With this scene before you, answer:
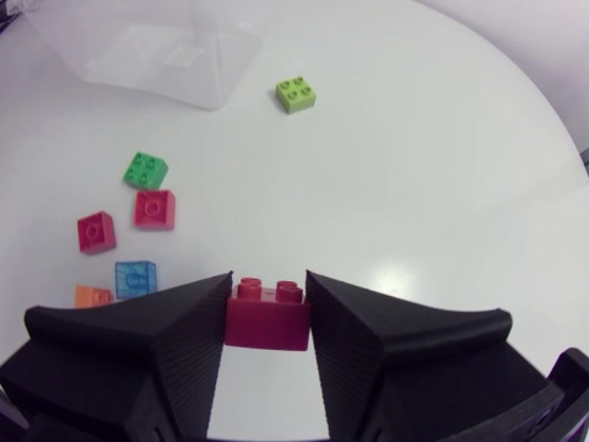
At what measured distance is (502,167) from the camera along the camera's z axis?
0.300 m

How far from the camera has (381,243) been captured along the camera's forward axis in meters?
0.251

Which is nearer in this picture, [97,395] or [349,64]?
[97,395]

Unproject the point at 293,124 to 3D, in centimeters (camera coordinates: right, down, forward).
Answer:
(0.0, -9.9, 27.5)

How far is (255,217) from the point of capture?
0.244 metres

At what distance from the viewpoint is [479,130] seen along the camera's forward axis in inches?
12.25

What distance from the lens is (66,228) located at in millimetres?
217

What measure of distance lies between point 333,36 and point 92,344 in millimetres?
412

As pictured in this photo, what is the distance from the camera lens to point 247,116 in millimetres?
272

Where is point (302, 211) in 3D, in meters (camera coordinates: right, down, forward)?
(0.007, -0.008, 0.251)

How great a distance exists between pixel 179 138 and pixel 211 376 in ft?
0.794

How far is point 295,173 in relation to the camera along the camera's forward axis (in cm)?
26.0

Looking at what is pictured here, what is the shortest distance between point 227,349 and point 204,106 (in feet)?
0.783

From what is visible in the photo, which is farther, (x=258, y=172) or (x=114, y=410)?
(x=258, y=172)

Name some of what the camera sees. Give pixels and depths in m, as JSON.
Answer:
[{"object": "dark red brick", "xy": [268, 316], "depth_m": 0.095}]

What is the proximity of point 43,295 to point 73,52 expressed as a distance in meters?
0.276

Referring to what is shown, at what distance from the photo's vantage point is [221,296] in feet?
0.288

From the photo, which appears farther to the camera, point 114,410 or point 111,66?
point 111,66
